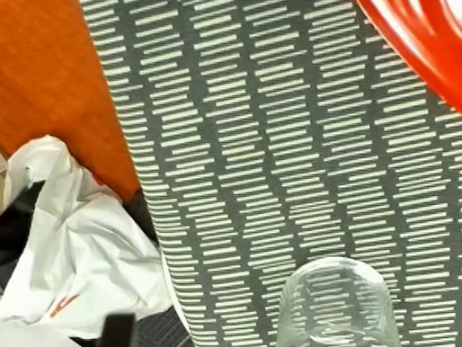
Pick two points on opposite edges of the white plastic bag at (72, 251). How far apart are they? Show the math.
Real size ≈ 27.8 cm
Edge pixels: (66, 334), (80, 166)
Apparent size = √((80 - 66)² + (334 - 166)²) = 169 px
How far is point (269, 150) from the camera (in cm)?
42.4
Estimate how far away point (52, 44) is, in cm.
98.1
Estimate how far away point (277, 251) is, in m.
0.46
